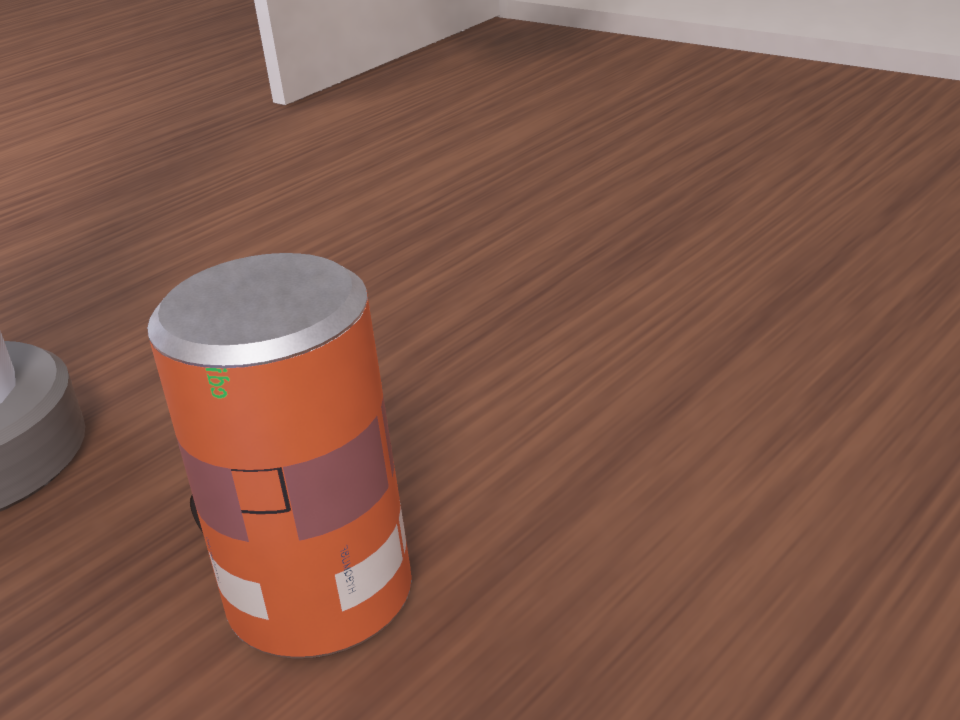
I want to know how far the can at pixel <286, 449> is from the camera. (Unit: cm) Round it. Looks like 33 cm.
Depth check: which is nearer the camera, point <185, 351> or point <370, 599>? Going with point <185, 351>.
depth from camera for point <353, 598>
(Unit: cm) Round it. Approximately 36 cm.
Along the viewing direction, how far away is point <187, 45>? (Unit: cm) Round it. 107 cm, roughly.
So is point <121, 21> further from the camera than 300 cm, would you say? Nope
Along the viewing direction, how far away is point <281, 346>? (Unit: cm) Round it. That's 31 cm.
